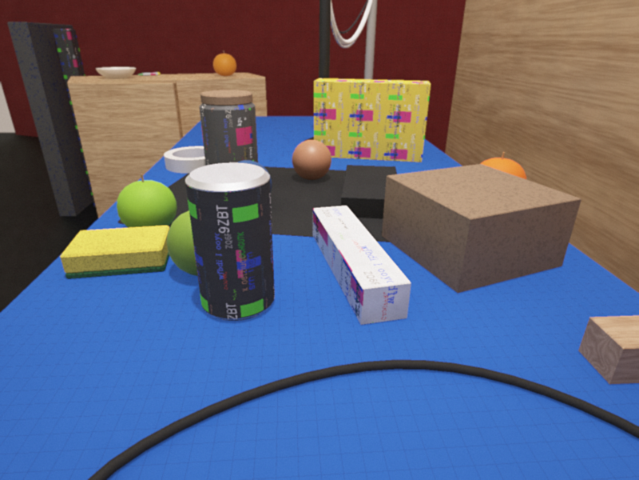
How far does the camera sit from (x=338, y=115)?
2.711ft

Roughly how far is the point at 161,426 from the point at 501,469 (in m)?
0.203

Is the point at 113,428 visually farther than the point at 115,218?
No

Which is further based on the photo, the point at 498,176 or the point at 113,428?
the point at 498,176

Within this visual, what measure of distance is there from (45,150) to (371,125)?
227.4cm

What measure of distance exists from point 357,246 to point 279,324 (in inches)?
4.30

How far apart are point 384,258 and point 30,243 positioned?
2405 millimetres

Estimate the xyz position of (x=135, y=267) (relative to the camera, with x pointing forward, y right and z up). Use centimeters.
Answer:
(42.9, -18.7, -2.8)

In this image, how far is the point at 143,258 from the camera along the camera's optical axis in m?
0.426

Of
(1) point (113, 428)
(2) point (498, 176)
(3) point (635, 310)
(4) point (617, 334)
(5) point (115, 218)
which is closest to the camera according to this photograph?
(1) point (113, 428)

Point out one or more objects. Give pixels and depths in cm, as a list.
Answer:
- jar (228, 126): 64.0 cm
- ball (311, 159): 68.2 cm
- can (232, 238): 32.6 cm
- box (371, 118): 81.8 cm

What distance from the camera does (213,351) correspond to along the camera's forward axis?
12.87 inches

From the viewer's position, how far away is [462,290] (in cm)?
40.5

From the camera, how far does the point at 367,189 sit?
594 millimetres

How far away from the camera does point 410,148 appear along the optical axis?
2.722 ft

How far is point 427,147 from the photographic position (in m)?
0.955

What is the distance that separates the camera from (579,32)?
75.9cm

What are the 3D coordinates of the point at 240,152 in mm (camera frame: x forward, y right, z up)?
(662, -124, 137)
